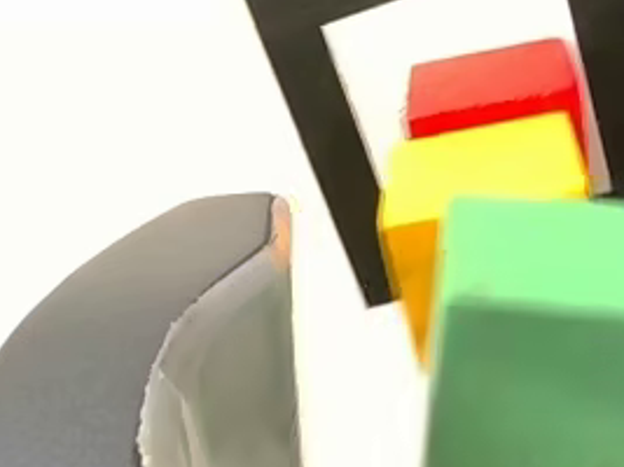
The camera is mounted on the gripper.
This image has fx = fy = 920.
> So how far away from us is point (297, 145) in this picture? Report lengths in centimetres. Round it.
27 cm
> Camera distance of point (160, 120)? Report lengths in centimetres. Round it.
27 cm
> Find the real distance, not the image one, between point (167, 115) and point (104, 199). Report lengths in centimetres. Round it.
4 cm
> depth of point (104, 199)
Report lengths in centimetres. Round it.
28 cm
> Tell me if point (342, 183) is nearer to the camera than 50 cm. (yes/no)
yes
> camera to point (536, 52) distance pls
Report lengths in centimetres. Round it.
24 cm
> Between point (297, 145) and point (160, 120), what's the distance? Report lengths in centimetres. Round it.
4 cm
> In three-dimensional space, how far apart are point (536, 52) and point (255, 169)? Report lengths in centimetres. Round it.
9 cm
